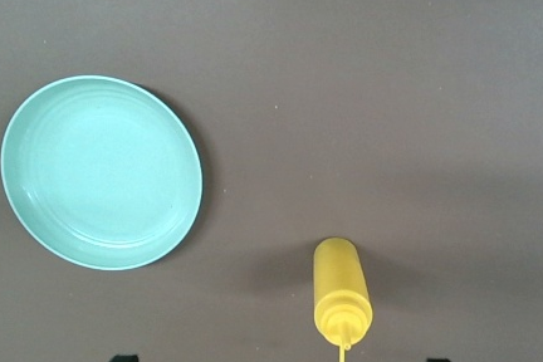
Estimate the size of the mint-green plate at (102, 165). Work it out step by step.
Actual size ≈ 19.8 cm
Opposite edges: (1, 172), (201, 172)
Size in pixels = 201 - 1 = 200 px
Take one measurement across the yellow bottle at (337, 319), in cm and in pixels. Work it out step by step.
Actual size ≈ 4.6 cm
Opposite edges: (314, 319), (371, 319)
Size in pixels = 371 - 314 = 57 px
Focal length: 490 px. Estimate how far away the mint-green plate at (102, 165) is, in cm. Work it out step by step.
Distance from the camera = focal length · actual size / size in pixels = 490 · 19.8 / 200 = 48.5 cm
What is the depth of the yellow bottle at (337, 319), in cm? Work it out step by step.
Distance from the camera = focal length · actual size / size in pixels = 490 · 4.6 / 57 = 39.5 cm
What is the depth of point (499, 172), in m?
0.51
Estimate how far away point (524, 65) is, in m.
0.48
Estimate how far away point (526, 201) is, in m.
0.51
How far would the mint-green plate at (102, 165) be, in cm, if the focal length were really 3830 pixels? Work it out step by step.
Distance from the camera = focal length · actual size / size in pixels = 3830 · 19.8 / 200 = 379.2 cm
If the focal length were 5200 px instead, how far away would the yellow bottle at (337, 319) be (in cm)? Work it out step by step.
Distance from the camera = focal length · actual size / size in pixels = 5200 · 4.6 / 57 = 419.6 cm
